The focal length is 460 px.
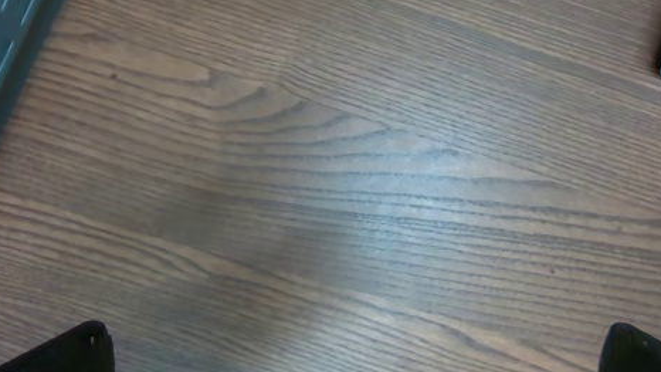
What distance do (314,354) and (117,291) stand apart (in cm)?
14.3

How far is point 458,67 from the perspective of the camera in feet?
1.11

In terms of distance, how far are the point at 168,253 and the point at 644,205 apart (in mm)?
356

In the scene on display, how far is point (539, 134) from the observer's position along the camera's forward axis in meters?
0.34

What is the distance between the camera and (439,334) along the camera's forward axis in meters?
0.33

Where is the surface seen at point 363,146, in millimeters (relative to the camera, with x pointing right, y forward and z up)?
(24, 333, 28)

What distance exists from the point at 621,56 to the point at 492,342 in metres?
0.24

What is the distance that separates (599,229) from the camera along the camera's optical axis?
0.34 meters

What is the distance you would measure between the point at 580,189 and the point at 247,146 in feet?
0.82

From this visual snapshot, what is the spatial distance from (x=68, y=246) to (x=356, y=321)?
20.5cm

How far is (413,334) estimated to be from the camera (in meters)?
0.33

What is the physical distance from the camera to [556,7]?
0.34 metres

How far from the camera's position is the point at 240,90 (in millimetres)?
330

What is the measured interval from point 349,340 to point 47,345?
26.7 cm

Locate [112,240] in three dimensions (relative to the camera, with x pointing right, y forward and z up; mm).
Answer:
(-149, 321, -38)

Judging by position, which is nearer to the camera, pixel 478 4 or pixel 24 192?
pixel 24 192

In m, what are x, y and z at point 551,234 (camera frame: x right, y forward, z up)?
(0.165, 0.338, -0.037)

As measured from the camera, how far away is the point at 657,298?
1.119ft

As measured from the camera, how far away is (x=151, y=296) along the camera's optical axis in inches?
12.65
